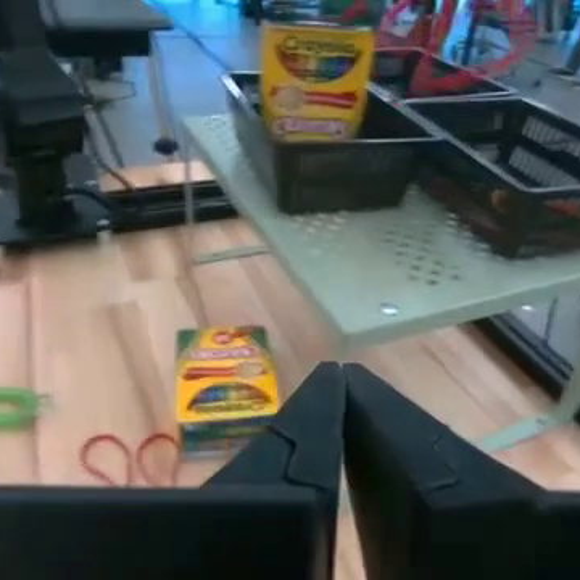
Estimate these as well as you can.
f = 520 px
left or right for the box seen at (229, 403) left
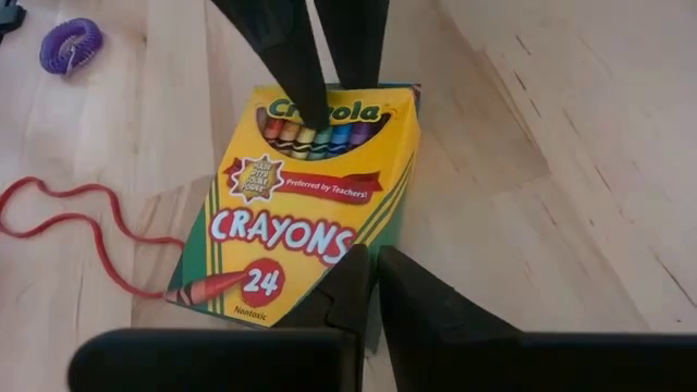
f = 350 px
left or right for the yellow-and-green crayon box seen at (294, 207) left
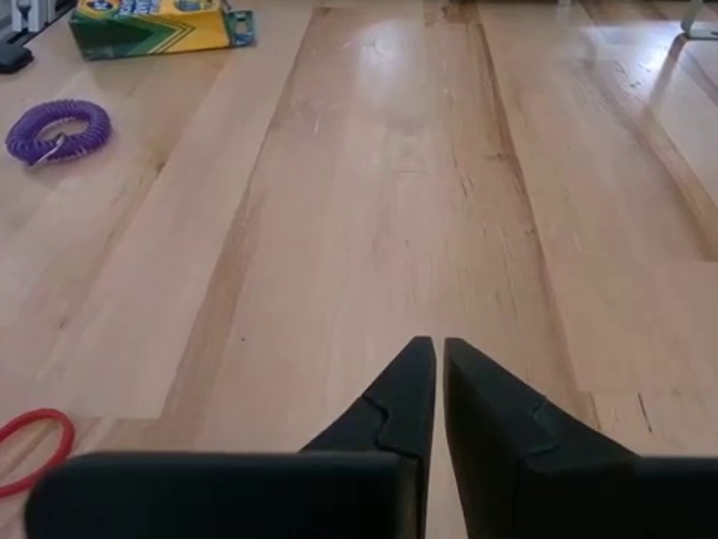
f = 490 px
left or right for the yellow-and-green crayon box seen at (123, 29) left
